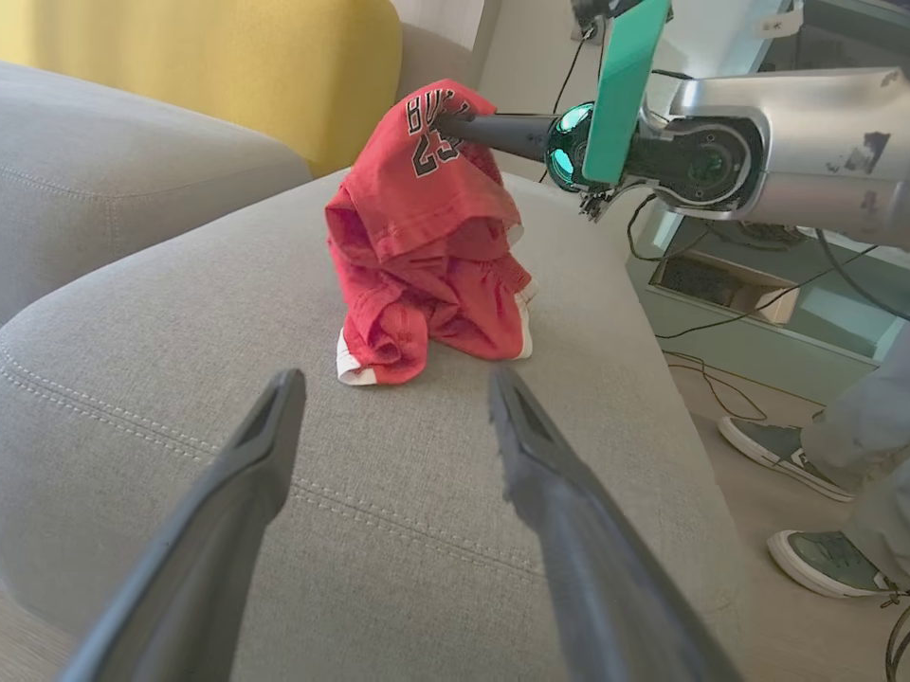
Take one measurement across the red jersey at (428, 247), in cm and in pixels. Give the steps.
Real size: about 16.6 cm
Endpoints: (416, 90), (436, 341)
Size in the image = sqrt((436 - 416)^2 + (341 - 90)^2) = 252 px
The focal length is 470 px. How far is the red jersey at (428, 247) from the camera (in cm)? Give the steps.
Distance from the camera = focal length * real size / size in the image = 470 * 16.6 / 252 = 31.0 cm
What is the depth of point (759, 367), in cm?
130.0
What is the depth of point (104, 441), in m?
0.266
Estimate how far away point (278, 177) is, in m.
0.843
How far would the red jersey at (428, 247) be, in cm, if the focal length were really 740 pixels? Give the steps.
Distance from the camera = focal length * real size / size in the image = 740 * 16.6 / 252 = 48.7 cm
